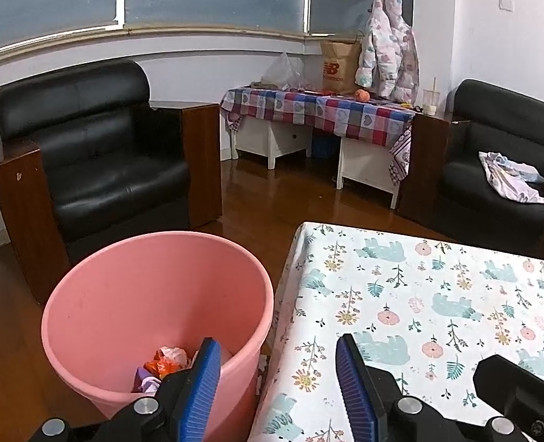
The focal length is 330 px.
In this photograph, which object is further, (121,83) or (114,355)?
(121,83)

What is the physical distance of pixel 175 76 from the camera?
1.870 m

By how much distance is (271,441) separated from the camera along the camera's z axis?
0.634 feet

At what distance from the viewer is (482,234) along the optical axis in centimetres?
129.7

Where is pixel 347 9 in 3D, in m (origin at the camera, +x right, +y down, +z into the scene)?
(0.584, -1.737, 2.188)

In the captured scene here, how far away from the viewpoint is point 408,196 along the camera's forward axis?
1.562m

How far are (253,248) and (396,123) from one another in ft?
3.067

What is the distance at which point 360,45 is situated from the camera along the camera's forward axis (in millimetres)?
1793

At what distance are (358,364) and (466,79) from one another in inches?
87.61

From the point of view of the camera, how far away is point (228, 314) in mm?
385

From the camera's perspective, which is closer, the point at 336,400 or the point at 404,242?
the point at 336,400

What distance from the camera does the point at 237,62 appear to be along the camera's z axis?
86.03 inches

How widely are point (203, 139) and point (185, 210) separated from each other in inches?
12.13

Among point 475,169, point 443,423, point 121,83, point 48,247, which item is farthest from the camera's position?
point 121,83

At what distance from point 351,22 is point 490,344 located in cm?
263.4

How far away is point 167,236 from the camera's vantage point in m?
0.377

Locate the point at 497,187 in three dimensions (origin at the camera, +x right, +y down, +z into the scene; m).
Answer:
(0.979, -0.178, 1.178)

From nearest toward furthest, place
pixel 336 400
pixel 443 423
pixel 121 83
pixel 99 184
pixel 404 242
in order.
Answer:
pixel 443 423
pixel 336 400
pixel 404 242
pixel 99 184
pixel 121 83

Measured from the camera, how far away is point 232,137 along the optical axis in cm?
239.2

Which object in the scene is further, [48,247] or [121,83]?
[121,83]

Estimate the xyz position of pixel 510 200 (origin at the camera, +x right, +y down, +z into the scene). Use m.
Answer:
(1.025, -0.120, 1.136)

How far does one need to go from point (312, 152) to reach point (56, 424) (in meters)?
2.545

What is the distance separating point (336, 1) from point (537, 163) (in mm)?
1951
